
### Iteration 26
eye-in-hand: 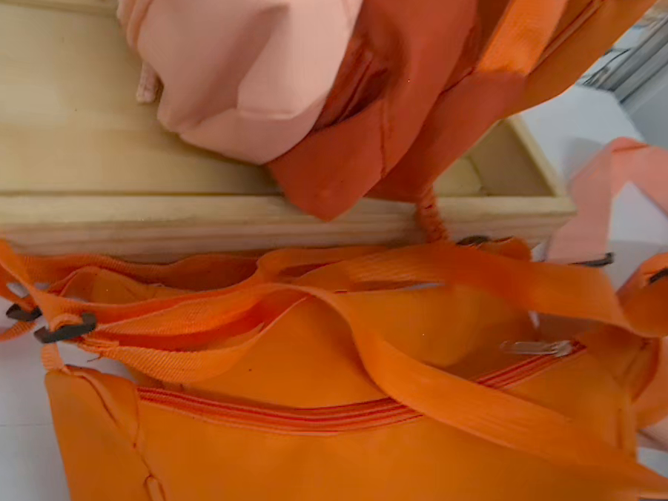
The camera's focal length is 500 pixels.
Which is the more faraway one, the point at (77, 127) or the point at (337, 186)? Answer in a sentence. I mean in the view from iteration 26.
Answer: That would be the point at (77, 127).
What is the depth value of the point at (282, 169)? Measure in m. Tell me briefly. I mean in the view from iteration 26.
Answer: About 0.269 metres from the camera.

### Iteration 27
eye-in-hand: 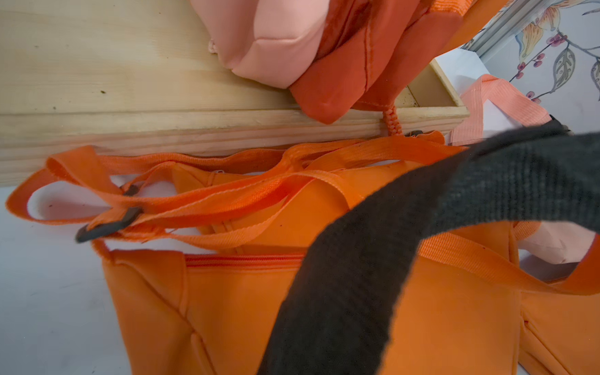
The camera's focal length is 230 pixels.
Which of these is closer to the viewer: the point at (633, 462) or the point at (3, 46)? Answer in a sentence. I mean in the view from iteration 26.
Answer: The point at (633, 462) is in front.
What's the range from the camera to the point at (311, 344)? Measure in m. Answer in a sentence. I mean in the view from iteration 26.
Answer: It's roughly 0.263 metres from the lens.

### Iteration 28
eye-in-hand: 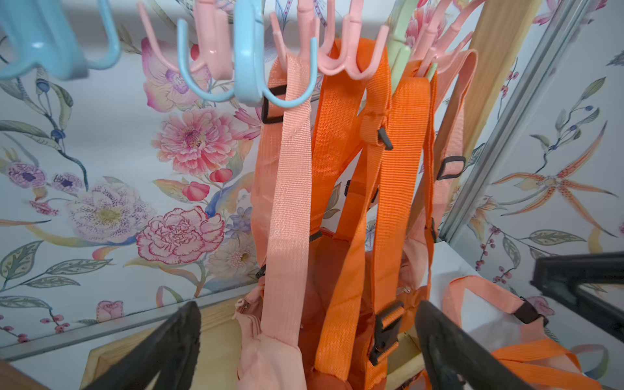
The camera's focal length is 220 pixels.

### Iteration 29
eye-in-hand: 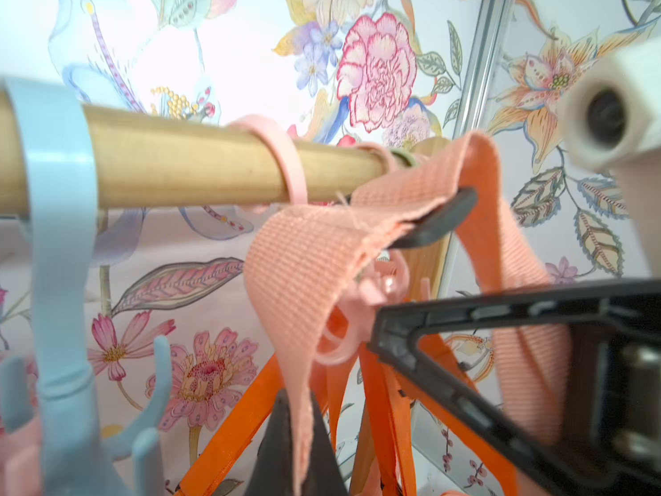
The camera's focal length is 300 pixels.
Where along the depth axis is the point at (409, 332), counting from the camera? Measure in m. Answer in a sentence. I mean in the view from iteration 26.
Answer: Its depth is about 0.305 metres.
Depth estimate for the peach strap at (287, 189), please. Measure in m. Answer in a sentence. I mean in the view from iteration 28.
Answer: It's 0.163 metres away.
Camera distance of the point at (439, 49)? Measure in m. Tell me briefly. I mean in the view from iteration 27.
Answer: About 0.158 metres from the camera.
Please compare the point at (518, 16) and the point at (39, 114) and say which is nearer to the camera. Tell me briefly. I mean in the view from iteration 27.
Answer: The point at (39, 114), I think.
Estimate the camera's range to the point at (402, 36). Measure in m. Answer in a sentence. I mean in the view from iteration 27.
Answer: It's roughly 0.149 metres from the lens.
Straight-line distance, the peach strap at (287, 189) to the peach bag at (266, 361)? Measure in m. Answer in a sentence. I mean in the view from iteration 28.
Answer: I'd say 0.162 metres.
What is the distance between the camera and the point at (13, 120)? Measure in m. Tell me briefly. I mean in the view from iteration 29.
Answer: Roughly 0.060 metres from the viewpoint.
